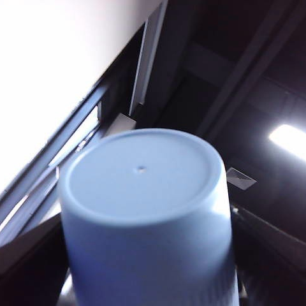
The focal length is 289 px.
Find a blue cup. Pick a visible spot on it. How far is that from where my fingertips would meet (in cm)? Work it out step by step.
Where the fingertips would meet: at (151, 211), depth: about 13.3 cm
Blue cup: at (144, 217), depth: about 8.1 cm
Forward = object depth - fingertip depth = 8.1 - 13.3 = -5.2 cm
Right of the fingertips: about -0.2 cm
Down from the fingertips: about -0.9 cm
Distance = sqrt(forward^2 + right^2 + down^2) = sqrt((-5.2)^2 + (-0.2)^2 + (-0.9)^2) = 5.3 cm
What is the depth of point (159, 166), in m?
0.097
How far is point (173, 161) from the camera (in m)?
0.099
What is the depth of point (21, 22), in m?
0.942
